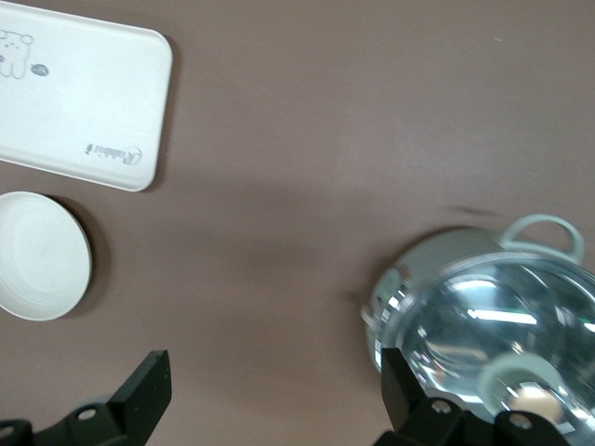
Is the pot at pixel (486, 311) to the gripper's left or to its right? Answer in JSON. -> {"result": "right"}
